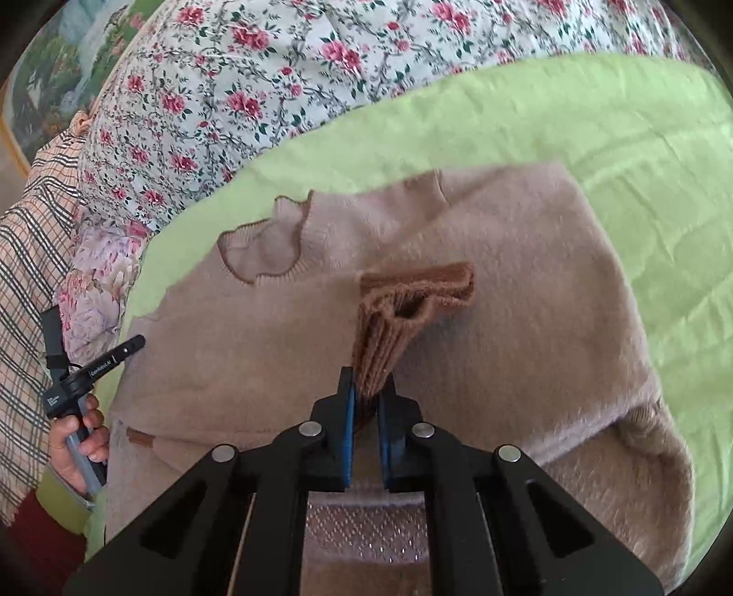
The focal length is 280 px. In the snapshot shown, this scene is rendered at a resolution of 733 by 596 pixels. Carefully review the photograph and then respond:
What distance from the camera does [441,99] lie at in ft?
0.72

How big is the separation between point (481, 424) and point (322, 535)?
0.09 meters

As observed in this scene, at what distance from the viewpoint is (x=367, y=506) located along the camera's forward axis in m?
0.09

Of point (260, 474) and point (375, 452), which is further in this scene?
point (375, 452)

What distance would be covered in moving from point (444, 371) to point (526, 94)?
0.887 ft

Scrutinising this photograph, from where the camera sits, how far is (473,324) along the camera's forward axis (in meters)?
0.12

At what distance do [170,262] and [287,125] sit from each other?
0.27 meters

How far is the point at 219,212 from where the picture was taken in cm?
33.7

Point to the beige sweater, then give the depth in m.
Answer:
(458,239), 0.144 m

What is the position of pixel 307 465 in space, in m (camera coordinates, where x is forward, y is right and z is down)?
(0.068, -0.016, 0.046)

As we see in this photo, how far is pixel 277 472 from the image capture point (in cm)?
6.0

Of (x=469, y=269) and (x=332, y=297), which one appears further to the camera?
(x=332, y=297)

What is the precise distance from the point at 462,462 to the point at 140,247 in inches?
26.58

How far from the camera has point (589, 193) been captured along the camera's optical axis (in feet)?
0.41

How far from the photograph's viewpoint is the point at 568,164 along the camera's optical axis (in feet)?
0.45

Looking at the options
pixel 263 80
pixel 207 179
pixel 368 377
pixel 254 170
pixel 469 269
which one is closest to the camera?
pixel 368 377

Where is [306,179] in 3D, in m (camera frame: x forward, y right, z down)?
(0.272, -0.060, -0.128)

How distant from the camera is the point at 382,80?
248mm
